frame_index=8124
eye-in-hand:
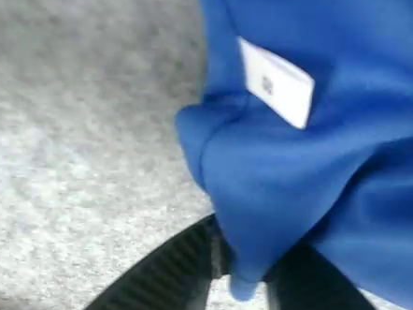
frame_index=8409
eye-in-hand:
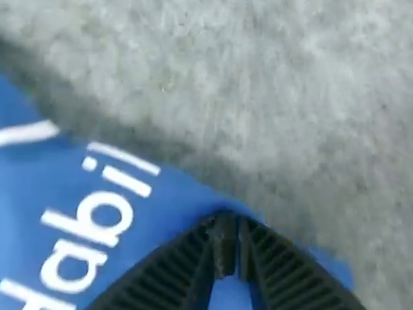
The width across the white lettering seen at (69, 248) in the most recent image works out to 1.3 cm.
